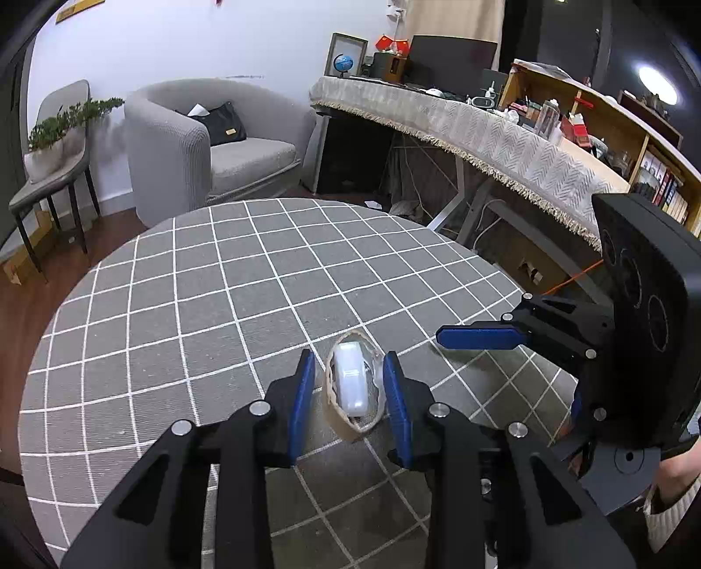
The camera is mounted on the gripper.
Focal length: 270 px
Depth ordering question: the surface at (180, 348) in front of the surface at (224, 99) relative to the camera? yes
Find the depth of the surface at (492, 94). 75.5 centimeters
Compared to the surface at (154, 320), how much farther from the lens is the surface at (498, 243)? 85.7 centimeters
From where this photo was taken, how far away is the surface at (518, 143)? 56.2 centimeters
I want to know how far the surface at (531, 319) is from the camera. 13.7 centimeters
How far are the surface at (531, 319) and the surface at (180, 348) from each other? 21.9 centimeters
